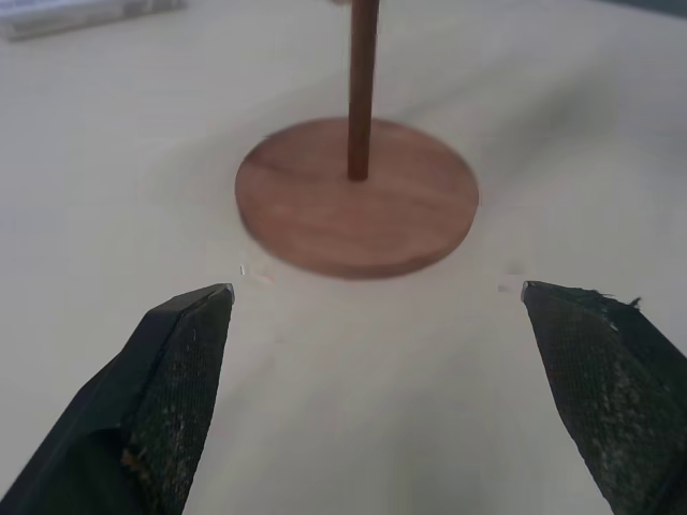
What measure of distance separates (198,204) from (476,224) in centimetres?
15.8

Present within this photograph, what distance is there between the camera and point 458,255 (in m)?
0.223

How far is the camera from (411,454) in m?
0.127

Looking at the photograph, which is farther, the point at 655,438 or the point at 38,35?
the point at 38,35

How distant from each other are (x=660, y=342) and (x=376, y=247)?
0.492 feet

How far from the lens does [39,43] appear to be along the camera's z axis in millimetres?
390

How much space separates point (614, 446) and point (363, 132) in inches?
7.42

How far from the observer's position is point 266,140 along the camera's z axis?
0.269 m

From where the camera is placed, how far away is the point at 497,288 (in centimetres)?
20.7

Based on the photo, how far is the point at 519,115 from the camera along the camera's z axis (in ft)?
1.060

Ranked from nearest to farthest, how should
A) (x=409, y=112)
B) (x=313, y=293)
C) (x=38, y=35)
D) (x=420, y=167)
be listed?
(x=313, y=293) → (x=420, y=167) → (x=409, y=112) → (x=38, y=35)

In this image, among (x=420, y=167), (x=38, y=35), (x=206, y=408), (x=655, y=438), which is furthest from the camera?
(x=38, y=35)

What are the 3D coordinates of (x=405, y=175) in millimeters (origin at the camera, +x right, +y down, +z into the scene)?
(37, -50, 250)

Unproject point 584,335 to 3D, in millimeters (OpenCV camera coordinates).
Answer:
(45, 14, 79)

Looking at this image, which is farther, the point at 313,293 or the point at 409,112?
the point at 409,112

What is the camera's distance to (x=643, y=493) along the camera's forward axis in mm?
64

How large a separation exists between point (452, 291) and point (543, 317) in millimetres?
111

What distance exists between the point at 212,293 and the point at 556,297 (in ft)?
0.238

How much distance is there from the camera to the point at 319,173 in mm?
249

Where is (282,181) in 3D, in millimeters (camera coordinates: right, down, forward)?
(-34, -44, 242)

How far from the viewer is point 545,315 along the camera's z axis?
93 mm

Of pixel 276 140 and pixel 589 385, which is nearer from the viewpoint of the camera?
pixel 589 385

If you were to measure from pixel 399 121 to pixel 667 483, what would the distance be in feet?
0.926
